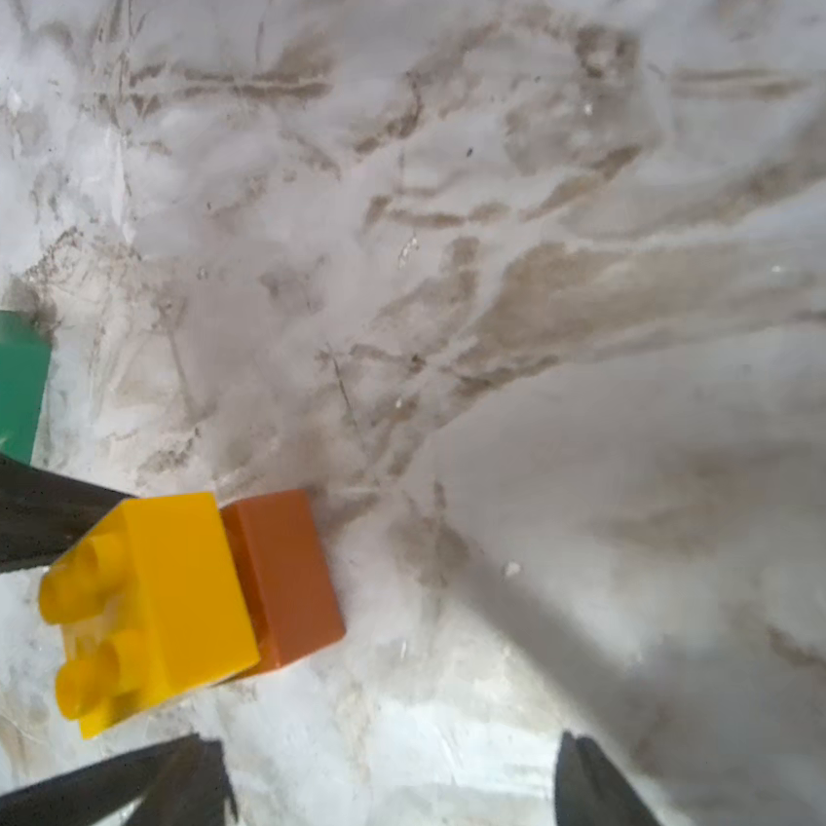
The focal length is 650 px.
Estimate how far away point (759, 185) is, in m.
0.091
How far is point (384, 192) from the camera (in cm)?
13.0
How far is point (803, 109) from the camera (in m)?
0.088
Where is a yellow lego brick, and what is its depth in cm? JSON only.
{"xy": [143, 595], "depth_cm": 10.9}
